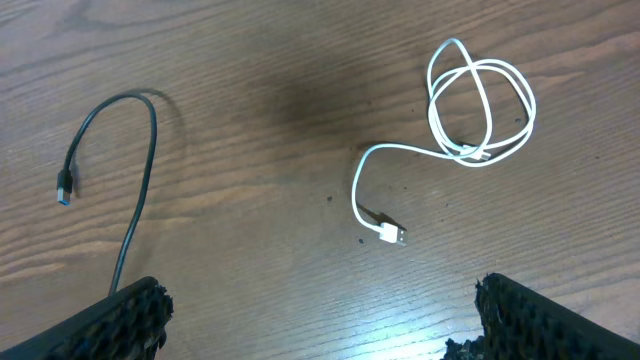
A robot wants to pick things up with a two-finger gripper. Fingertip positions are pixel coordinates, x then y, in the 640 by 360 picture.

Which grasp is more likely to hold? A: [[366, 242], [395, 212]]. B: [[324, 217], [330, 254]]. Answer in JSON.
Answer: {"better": "A", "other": "misses"}

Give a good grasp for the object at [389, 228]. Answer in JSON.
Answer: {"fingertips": [[363, 258], [394, 197]]}

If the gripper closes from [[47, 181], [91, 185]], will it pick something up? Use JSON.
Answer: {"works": true}

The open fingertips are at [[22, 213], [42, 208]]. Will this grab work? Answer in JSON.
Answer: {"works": false, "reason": "misses"}

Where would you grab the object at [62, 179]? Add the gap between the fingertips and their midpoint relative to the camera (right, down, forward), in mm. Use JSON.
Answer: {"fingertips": [[56, 188], [82, 180]], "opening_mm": 29, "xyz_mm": [-250, 4, 317]}

